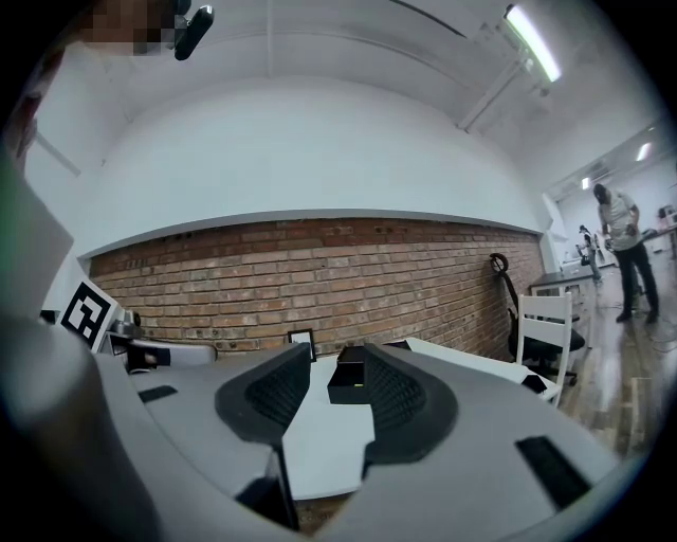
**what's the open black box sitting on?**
the white table

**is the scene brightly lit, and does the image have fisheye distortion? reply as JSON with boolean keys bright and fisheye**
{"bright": true, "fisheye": true}

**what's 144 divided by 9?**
16

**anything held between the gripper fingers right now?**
no, nothing

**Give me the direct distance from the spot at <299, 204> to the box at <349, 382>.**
28.6 inches.

